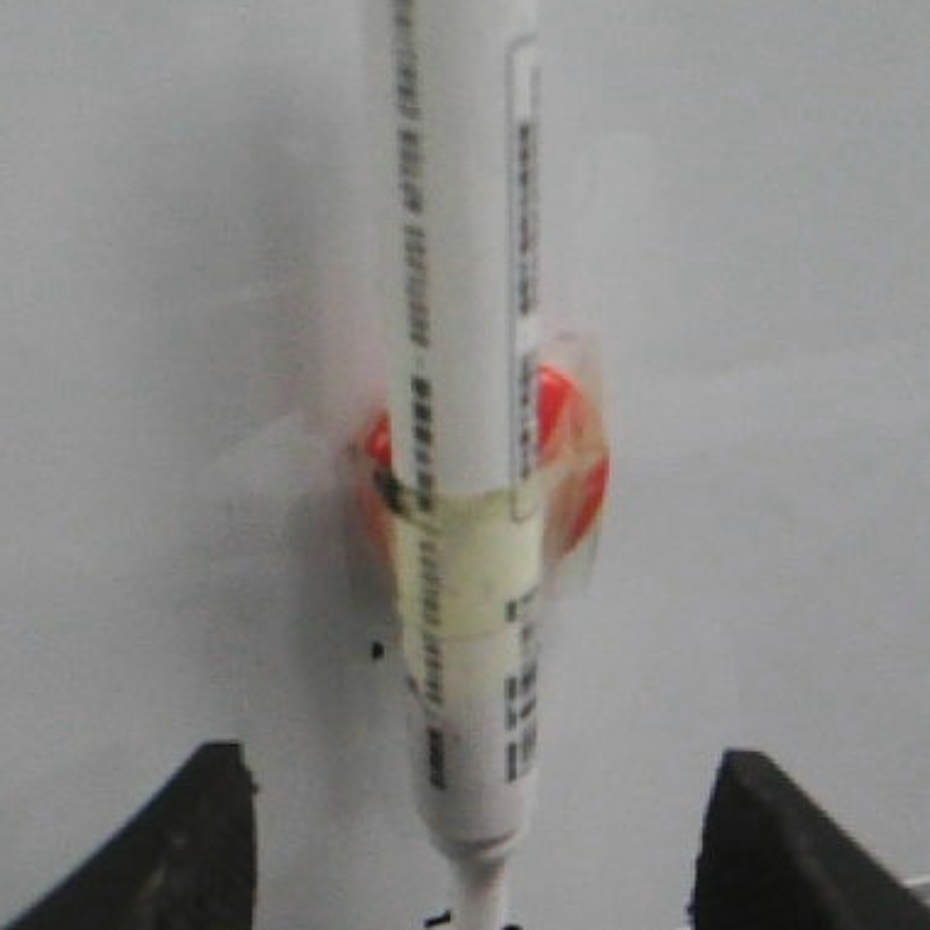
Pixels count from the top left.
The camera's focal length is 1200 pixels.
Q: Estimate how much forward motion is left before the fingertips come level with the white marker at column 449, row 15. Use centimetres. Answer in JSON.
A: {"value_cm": 1.0}
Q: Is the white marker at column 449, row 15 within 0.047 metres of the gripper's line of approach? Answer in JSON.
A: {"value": false}
